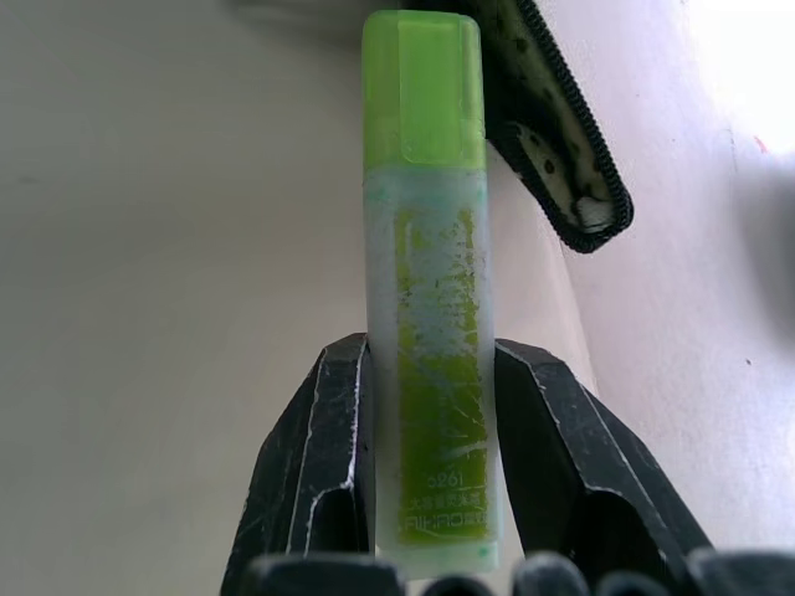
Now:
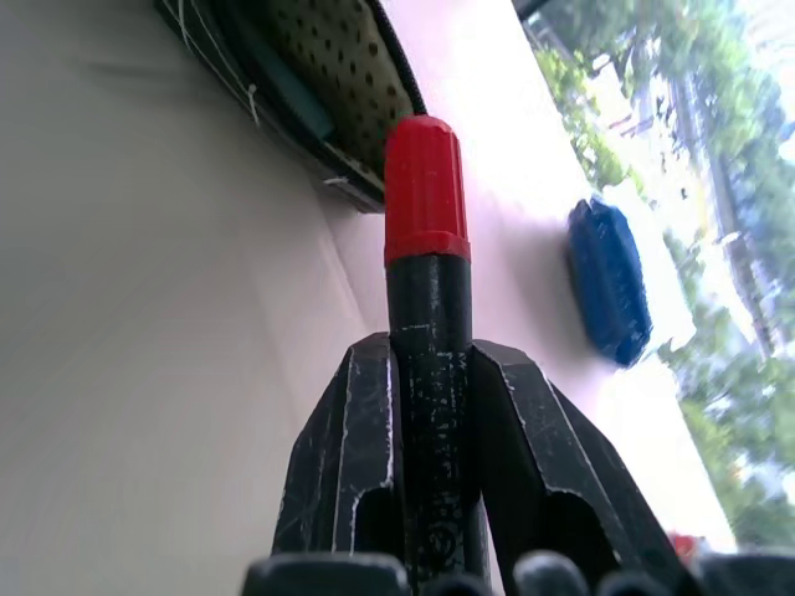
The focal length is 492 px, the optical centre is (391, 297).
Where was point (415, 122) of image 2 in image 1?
moved
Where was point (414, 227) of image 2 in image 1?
moved
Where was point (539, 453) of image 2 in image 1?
on the gripper
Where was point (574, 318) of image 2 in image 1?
out of view
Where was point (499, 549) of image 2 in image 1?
on the gripper
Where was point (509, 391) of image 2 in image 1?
on the gripper
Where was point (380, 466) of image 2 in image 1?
on the gripper
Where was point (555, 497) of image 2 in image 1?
on the gripper
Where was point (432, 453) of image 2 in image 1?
moved
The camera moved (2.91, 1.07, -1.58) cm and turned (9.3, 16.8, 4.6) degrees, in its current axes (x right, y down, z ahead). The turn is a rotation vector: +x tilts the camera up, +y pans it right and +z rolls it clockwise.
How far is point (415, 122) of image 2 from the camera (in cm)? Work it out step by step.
Match in image 1: it moved, so can't triangulate
Estimated depth ≈ 10.0 cm
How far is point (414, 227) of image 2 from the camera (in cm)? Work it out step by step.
Match in image 1: it moved, so can't triangulate
Estimated depth ≈ 9.4 cm
